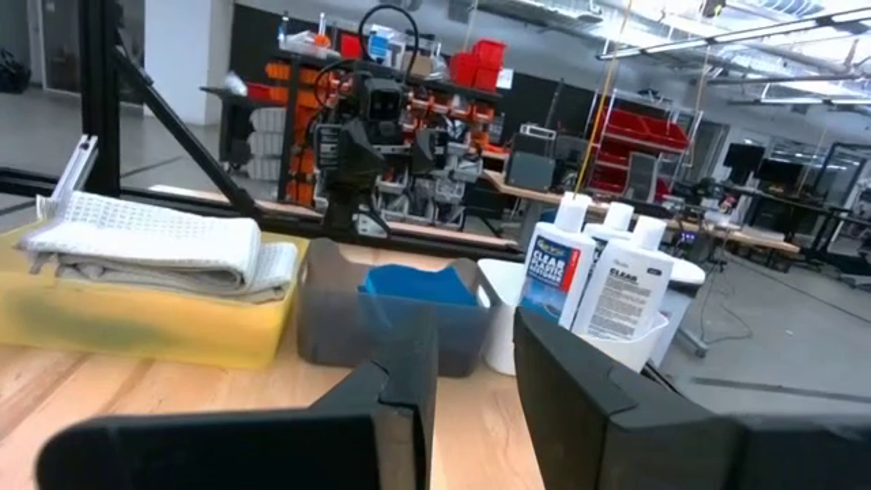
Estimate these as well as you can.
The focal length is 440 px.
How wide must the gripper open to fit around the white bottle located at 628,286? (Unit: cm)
Roughly 7.5 cm.
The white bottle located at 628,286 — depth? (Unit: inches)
Roughly 17.6 in.
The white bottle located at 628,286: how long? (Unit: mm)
Roughly 132 mm.
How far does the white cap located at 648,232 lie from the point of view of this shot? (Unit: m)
Roughly 0.446 m.
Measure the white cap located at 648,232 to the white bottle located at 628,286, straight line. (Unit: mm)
Roughly 59 mm.
